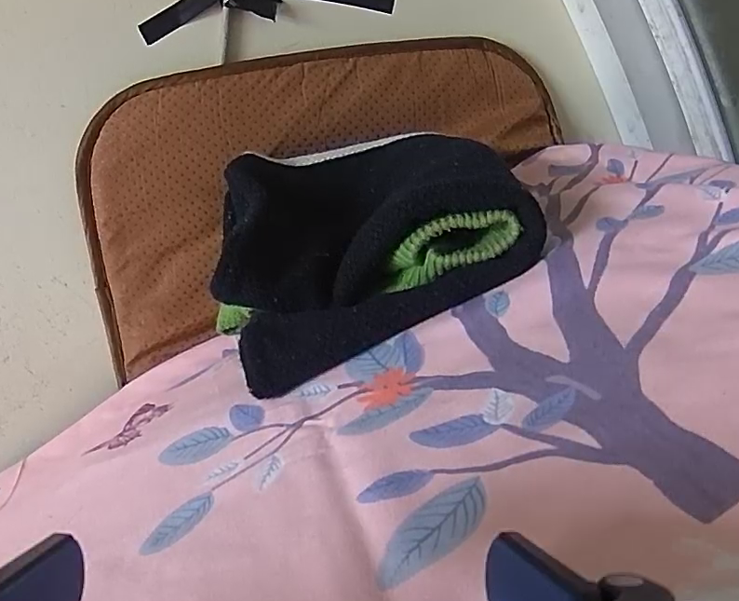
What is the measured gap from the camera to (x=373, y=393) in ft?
0.980

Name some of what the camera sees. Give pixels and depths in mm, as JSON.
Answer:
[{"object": "brown cushion", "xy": [185, 170], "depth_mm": 474}]

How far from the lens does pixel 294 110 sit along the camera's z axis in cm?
48.7

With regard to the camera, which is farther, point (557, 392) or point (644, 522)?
point (557, 392)

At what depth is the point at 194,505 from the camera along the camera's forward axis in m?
0.278

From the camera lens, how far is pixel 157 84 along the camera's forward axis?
46.6 cm

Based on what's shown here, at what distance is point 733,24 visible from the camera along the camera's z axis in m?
0.446

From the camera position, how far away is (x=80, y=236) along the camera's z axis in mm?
478

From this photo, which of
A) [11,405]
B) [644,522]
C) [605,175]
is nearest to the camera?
[644,522]

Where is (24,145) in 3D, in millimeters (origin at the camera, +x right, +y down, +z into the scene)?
(-248, -120, 456)

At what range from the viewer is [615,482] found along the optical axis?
0.175 meters

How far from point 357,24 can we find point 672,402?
1.327 ft

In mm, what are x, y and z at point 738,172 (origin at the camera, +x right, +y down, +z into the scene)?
(200, -73, 334)

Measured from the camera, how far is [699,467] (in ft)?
0.541

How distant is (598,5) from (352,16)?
7.91 inches

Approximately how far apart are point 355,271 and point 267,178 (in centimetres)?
9.2

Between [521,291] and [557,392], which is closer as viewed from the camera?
[557,392]

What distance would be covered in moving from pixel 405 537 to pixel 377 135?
36.3 cm
